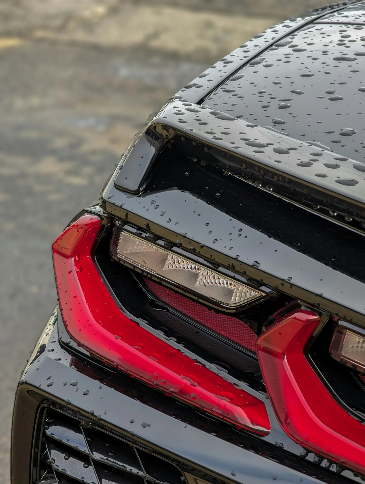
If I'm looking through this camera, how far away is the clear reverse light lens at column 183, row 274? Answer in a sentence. Its depth is about 0.704 m.
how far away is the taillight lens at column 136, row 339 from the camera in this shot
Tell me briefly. Around 0.731 m.
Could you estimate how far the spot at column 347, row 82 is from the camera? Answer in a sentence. That's 0.759 m.
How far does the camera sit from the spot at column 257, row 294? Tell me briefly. Estimated at 0.663 m.
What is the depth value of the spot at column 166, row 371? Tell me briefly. Approximately 0.705 m.
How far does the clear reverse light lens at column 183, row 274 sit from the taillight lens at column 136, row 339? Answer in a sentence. The distance is about 0.080 m.
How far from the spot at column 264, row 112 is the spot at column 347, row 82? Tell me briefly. Just about 0.087 m.
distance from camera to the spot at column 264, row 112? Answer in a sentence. The spot at column 264, row 112 sits about 0.744 m away.
